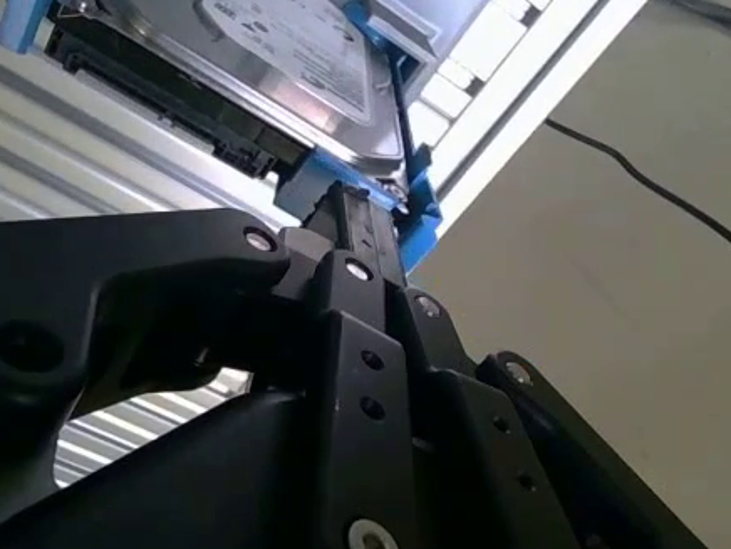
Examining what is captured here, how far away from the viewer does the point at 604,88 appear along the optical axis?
1.198 meters

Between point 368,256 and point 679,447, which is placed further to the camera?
point 679,447

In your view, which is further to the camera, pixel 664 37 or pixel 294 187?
pixel 664 37

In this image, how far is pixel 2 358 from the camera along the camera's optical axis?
0.224ft

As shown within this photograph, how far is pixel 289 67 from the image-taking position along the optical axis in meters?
0.187

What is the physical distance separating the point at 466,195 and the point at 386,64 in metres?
0.113

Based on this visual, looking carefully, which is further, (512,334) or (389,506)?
(512,334)

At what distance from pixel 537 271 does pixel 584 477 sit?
136.8 centimetres

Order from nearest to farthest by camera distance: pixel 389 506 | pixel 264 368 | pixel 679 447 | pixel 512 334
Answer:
pixel 389 506 → pixel 264 368 → pixel 512 334 → pixel 679 447

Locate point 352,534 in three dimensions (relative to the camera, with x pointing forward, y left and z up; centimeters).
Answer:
(6.6, 0.1, -2.6)

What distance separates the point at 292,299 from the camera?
11.1cm

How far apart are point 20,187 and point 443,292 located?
1170mm

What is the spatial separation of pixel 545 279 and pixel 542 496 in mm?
1408

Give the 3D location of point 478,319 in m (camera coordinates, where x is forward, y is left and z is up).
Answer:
(1.504, -0.251, -0.100)

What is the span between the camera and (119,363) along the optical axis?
9.4cm

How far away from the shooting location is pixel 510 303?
1480mm

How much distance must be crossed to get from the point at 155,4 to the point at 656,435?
1.850 metres

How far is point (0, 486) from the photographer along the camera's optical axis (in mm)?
66

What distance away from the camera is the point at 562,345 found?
1557 mm

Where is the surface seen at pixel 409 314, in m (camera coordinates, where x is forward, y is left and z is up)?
(0.121, -0.008, -0.007)

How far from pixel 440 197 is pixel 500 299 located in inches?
45.17

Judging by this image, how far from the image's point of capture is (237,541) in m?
0.068

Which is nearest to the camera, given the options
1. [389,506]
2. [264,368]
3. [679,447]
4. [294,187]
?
[389,506]
